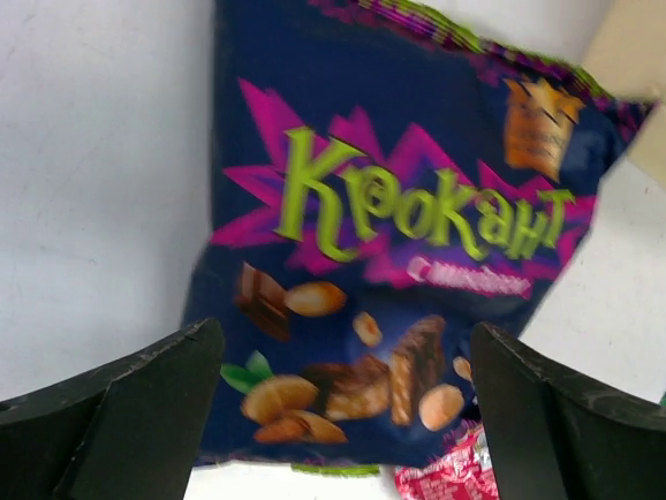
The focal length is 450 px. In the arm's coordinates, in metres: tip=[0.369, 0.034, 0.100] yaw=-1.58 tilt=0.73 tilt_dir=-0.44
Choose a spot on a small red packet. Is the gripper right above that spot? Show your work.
Small red packet: at (452, 492)
Where the gripper would land: (331, 319)
Error right in the image ≈ 0.091 m
Error up in the image ≈ -0.139 m
Image right, in the arm's axes = (cos(yaw), sin(yaw)) = (cos(-1.58), sin(-1.58)) = (-0.009, -1.000)
Image up, in the arm's axes = (-sin(yaw), cos(yaw)) = (1.000, -0.009)
Move = error right × image right + error up × image up = 0.091 × (-0.009, -1.000) + (-0.139) × (1.000, -0.009) = (-0.140, -0.090) m
Target = tip + move = (0.369, 0.034) + (-0.140, -0.090) = (0.229, -0.056) m
Distance to move = √((-0.140)² + (-0.090)²) = 0.166 m
Lined up (within 0.02 m)? 0.166 ≥ 0.02, so no
